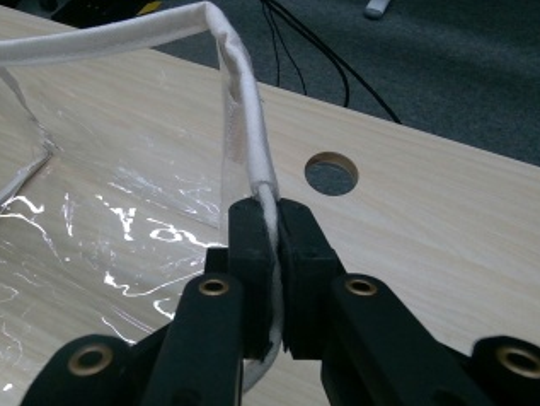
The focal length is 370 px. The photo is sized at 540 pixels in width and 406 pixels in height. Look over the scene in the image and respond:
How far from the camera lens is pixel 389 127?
0.391 metres

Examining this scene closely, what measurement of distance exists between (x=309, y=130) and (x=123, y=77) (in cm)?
22.2

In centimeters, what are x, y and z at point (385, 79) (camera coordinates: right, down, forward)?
(41.1, -44.3, 136.7)

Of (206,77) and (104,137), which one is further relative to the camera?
(206,77)

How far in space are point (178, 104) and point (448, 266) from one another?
302 mm

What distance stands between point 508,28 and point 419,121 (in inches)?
25.89

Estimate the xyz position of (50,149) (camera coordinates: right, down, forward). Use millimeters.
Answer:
(-223, -55, 356)

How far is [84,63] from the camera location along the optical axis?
422mm

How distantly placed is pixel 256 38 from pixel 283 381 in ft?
4.657

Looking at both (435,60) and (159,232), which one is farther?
(435,60)

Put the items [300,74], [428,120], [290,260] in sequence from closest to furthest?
[290,260] → [428,120] → [300,74]

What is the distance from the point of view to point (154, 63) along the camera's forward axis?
42.6cm

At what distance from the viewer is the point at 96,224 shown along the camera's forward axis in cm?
31.7

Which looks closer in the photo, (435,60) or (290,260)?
(290,260)

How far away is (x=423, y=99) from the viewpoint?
1325 mm

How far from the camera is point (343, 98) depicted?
131.1cm

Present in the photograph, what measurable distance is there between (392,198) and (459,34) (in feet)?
4.811

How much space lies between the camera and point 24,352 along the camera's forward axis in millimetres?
261

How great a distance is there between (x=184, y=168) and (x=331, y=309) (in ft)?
0.989

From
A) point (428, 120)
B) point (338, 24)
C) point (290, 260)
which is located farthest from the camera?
point (338, 24)

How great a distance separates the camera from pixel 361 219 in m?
0.334

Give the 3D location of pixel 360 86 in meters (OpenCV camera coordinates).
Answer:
(0.316, -0.414, 1.347)

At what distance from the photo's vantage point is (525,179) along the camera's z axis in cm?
36.4
